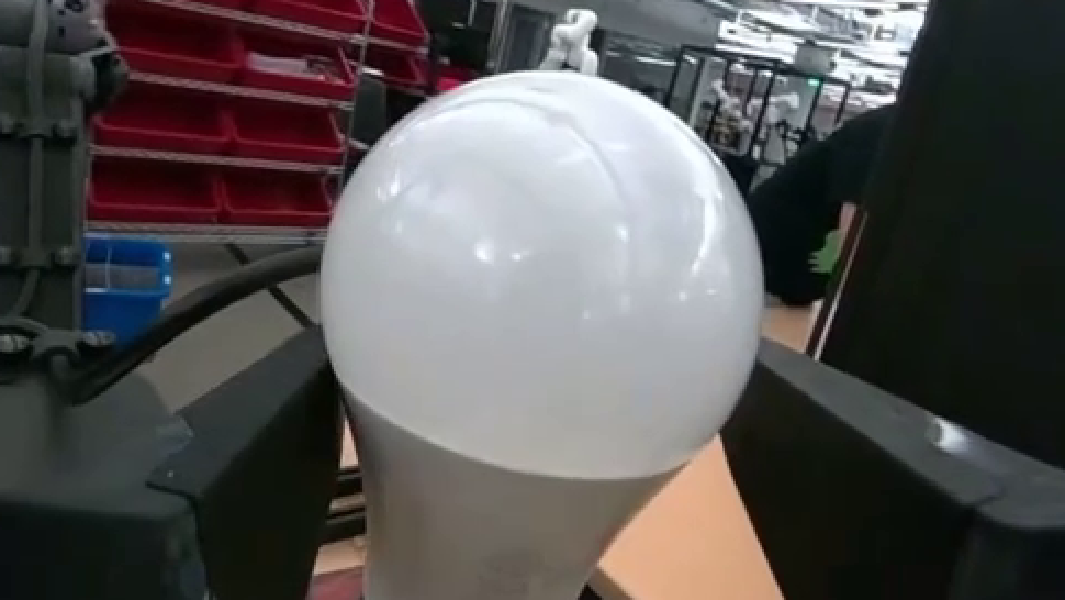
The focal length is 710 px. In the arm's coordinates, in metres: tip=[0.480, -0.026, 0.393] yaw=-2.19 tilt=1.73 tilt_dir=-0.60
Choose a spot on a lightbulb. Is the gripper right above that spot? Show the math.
Lightbulb: at (541, 297)
Spot straight below the gripper: (531, 346)
Error right in the image ≈ -0.004 m
Error up in the image ≈ -0.024 m, after correcting for the viewing angle (in raw pixels, the point is above the landing spot)
Image right, in the arm's axes = (cos(yaw), sin(yaw)) = (cos(-2.19), sin(-2.19)) = (-0.580, -0.814)
Image up, in the arm's axes = (-sin(yaw), cos(yaw)) = (0.814, -0.580)
Move = error right * image right + error up * image up = -0.004 * (-0.580, -0.814) + (-0.024) * (0.814, -0.580) = (-0.017, 0.017) m
Goal = tip + move = (0.480, -0.026) + (-0.017, 0.017) = (0.463, -0.009) m
Distance to move = sqrt((-0.017)^2 + 0.017^2) = 0.024 m
Lined up (within 0.02 m)? 0.024 >= 0.02, so no
